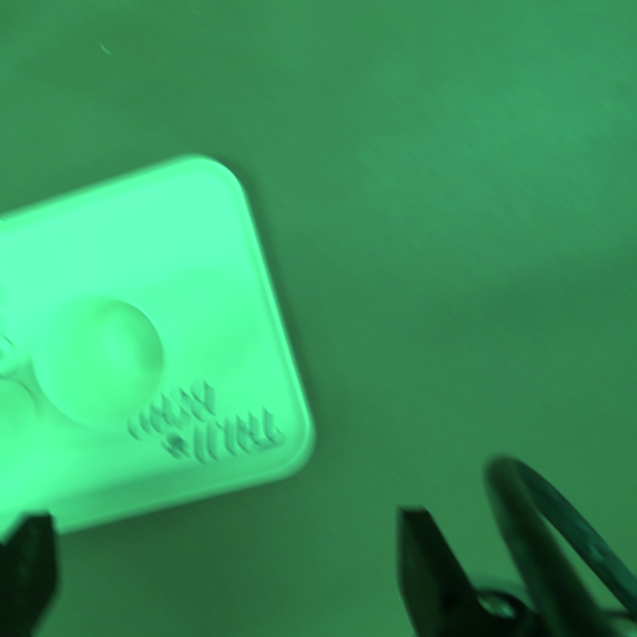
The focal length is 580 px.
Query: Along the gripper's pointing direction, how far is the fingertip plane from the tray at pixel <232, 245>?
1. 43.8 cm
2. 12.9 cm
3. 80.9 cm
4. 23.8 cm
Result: 4
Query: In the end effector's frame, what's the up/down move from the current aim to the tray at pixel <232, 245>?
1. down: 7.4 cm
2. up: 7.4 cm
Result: 2
